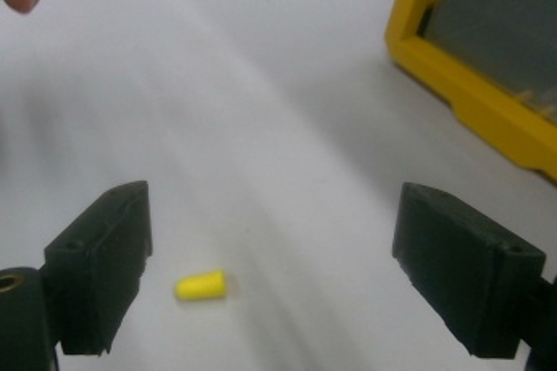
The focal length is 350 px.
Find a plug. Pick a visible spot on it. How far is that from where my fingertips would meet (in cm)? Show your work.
Where the fingertips would meet: at (267, 197), depth ≈ 11.2 cm
Plug: at (201, 287), depth ≈ 16.4 cm
Ahead = object depth - fingertip depth = 16.4 - 11.2 = 5.2 cm
Right of the fingertips ≈ -2.7 cm
Down from the fingertips ≈ 4.5 cm
Straight-line distance = sqrt(ahead^2 + right^2 + down^2) = sqrt(5.2^2 + (-2.7)^2 + 4.5^2) = 7.4 cm
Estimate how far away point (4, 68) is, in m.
0.29
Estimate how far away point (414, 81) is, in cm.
25.5
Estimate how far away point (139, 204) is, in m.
0.09
